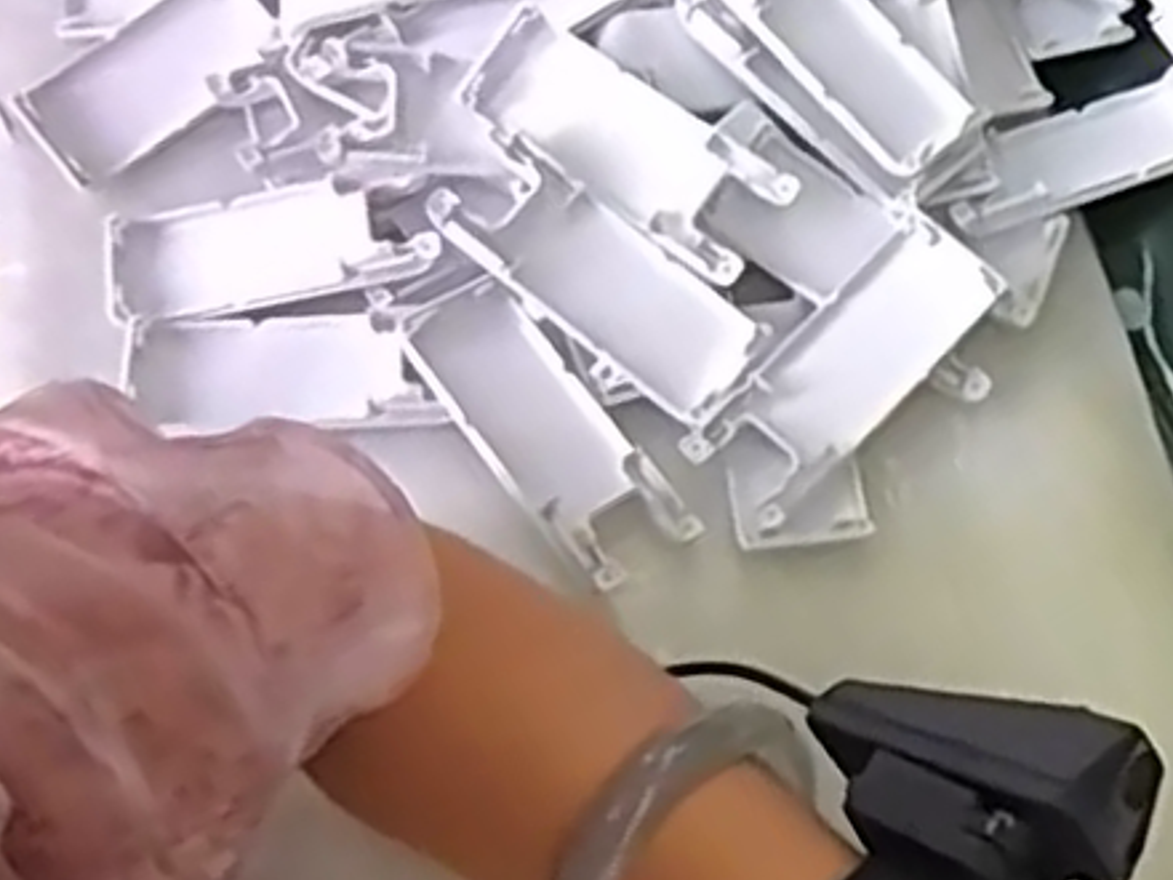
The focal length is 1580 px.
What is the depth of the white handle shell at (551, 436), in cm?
47.1
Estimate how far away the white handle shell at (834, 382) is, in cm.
47.8
